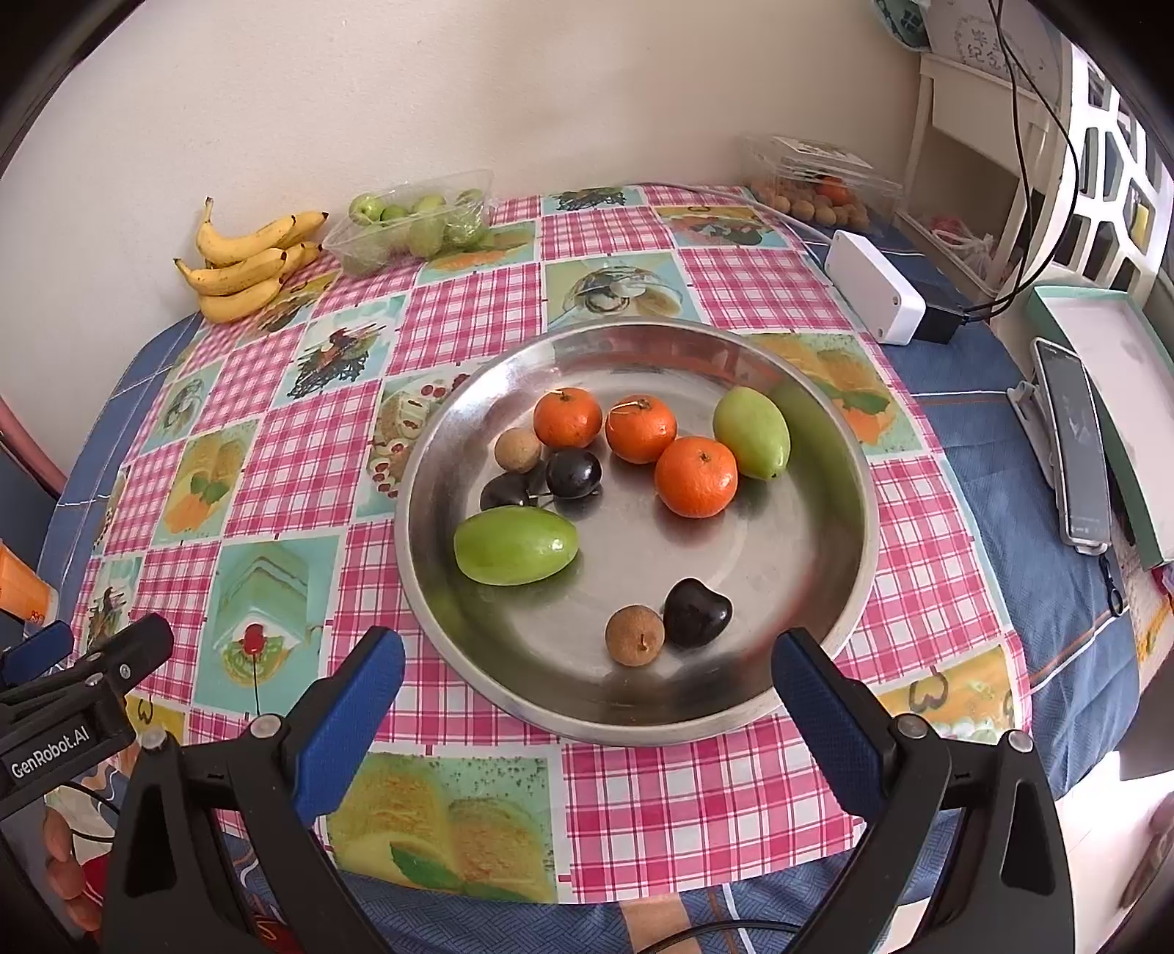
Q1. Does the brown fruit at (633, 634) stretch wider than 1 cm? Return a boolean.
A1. True

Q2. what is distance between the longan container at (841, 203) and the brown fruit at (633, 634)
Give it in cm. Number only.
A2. 55.6

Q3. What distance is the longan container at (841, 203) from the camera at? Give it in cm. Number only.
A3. 39.1

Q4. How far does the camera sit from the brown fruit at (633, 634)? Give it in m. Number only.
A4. 0.176

